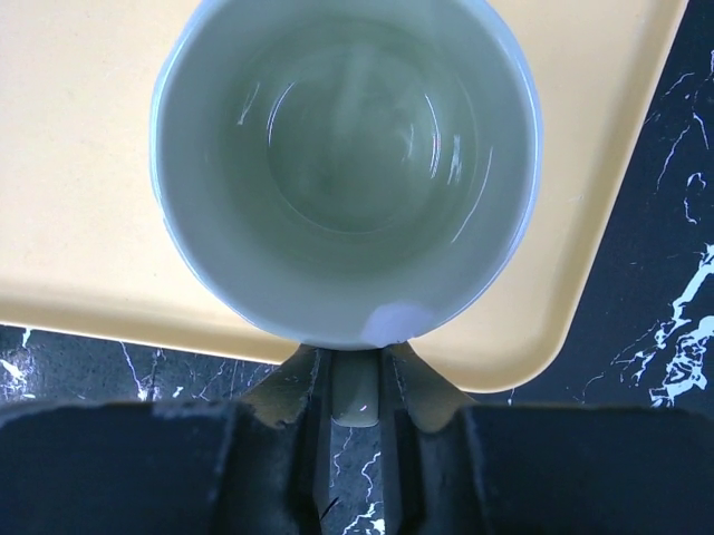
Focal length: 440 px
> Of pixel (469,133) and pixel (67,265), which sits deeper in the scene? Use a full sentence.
Of pixel (469,133) and pixel (67,265), the more remote from the camera is pixel (67,265).
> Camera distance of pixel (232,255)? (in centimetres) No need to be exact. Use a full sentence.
The camera sees pixel (232,255) at a depth of 11 cm.
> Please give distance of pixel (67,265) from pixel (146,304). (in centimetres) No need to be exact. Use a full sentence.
The direct distance between pixel (67,265) and pixel (146,304) works out to 4 cm.
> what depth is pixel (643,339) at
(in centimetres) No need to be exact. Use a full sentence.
The picture puts pixel (643,339) at a depth of 21 cm.
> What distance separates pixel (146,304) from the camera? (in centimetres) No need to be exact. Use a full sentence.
The camera's distance to pixel (146,304) comes out to 20 cm.
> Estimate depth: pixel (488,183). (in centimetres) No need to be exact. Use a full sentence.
From the lens, pixel (488,183) is about 11 cm away.
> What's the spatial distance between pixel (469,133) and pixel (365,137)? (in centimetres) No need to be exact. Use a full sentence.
The estimated distance from pixel (365,137) to pixel (469,133) is 4 cm.
